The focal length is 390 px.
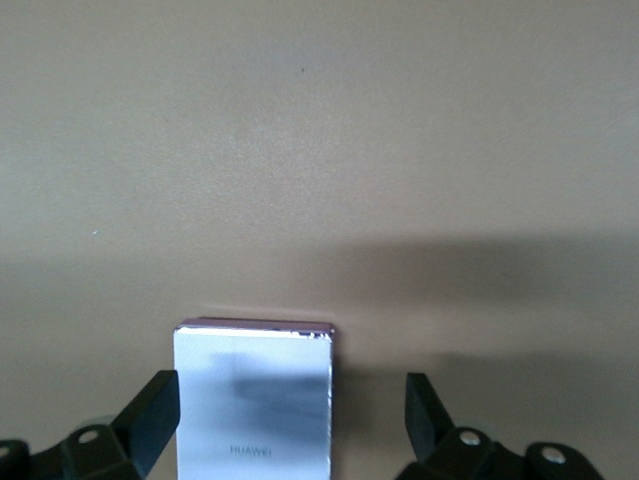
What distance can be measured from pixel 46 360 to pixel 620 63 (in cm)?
30.5

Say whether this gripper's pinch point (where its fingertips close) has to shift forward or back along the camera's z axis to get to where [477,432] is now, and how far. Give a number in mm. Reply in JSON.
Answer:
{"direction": "back", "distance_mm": 58}

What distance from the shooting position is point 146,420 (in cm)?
12.2

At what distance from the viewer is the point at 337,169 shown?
17.6cm

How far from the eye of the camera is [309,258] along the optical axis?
0.594 feet

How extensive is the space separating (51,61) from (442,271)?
21.6 centimetres

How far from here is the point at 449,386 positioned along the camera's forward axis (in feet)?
0.58

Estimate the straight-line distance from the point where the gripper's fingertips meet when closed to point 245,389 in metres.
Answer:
0.03

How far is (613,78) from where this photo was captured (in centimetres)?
15.8

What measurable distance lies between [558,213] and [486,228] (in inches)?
1.19

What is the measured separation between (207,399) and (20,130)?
166mm

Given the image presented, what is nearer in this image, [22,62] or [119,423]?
[119,423]

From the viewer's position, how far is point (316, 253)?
0.18 meters

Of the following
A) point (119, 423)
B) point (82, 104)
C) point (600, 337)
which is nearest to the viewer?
point (119, 423)

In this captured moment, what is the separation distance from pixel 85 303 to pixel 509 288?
0.681 ft

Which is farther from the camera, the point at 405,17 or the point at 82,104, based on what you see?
the point at 82,104

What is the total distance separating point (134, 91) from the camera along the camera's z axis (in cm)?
18.6

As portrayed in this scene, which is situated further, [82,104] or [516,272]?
[82,104]

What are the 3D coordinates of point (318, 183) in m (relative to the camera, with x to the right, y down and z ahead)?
(-0.002, -0.027, 0.178)

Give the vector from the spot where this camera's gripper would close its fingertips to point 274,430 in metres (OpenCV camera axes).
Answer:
(-0.011, 0.025, 0.009)

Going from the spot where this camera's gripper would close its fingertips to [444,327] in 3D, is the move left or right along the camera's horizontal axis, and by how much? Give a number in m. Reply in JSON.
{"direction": "right", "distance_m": 0.066}

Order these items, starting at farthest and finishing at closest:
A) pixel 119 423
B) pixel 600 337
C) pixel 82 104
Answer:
pixel 82 104
pixel 600 337
pixel 119 423

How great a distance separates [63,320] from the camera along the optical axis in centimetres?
20.1

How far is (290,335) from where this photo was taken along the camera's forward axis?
170mm

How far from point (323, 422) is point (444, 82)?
6.20 inches

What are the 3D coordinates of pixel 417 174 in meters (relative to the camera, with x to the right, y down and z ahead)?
(0.043, -0.030, 0.171)

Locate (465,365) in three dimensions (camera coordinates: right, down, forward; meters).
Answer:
(0.065, 0.056, 0.175)
